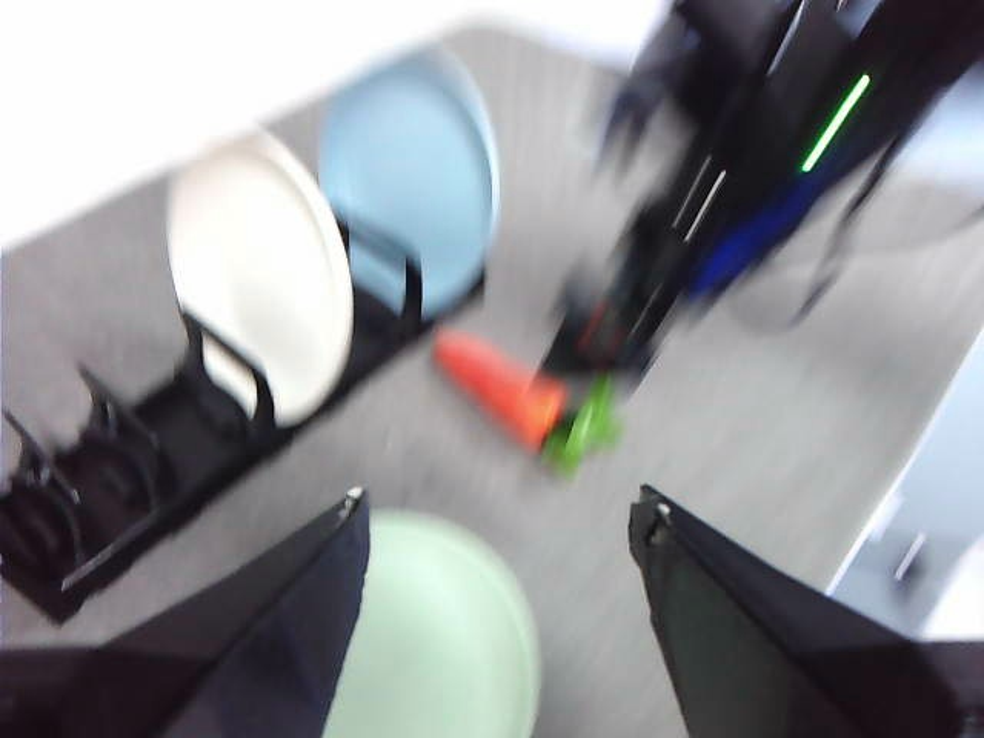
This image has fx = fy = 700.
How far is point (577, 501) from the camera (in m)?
0.501
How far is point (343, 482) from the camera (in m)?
0.518
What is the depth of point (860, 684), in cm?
6.5
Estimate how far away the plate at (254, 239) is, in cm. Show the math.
Actual size ~ 19.8 cm
Edges: (200, 160), (330, 388)
Size in the image = sqrt((330 - 200)**2 + (388 - 160)**2) = 262 px
Depth = focal length * actual size / size in the image = 700 * 19.8 / 262 = 52.9 cm
